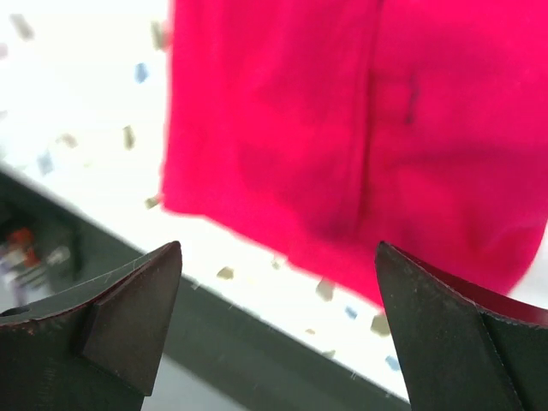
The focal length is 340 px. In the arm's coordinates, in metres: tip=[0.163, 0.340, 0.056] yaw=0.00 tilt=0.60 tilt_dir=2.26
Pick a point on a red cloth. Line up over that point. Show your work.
Red cloth: at (337, 126)
Where the gripper would land: (308, 214)
Offset right in the image ≈ 0.013 m
Offset up in the image ≈ 0.049 m
Image right, in the arm's axes = (cos(yaw), sin(yaw)) = (cos(0.00), sin(0.00)) = (1.000, 0.000)
Image up, in the arm's axes = (-sin(yaw), cos(yaw)) = (0.000, 1.000)
Move = offset right × image right + offset up × image up = 0.013 × (1.000, 0.000) + 0.049 × (0.000, 1.000) = (0.013, 0.049) m
Goal = tip + move = (0.163, 0.340) + (0.013, 0.049) = (0.176, 0.389) m
Length of the move = √(0.013² + 0.049²) = 0.051 m
Lined up before the move (within 0.02 m)? 0.051 ≥ 0.02, so no
